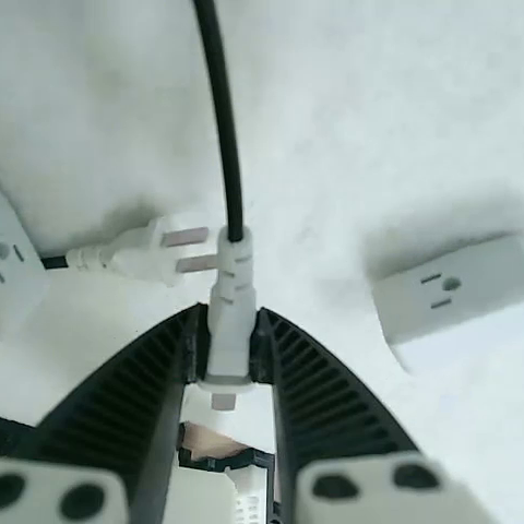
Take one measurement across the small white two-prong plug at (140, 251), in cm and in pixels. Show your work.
Physical size ≈ 1.8 cm
Edges: (132, 229), (151, 281)
Size in pixels = sqrt((151 - 132)^2 + (281 - 229)^2) = 55 px
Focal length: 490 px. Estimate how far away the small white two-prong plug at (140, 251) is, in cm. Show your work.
Depth = focal length * physical size / size in pixels = 490 * 1.8 / 55 = 16.0 cm
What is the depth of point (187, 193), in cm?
15.5
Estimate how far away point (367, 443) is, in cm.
8.6
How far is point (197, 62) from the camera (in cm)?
12.8
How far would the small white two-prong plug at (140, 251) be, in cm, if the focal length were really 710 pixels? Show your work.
Depth = focal length * physical size / size in pixels = 710 * 1.8 / 55 = 23.2 cm
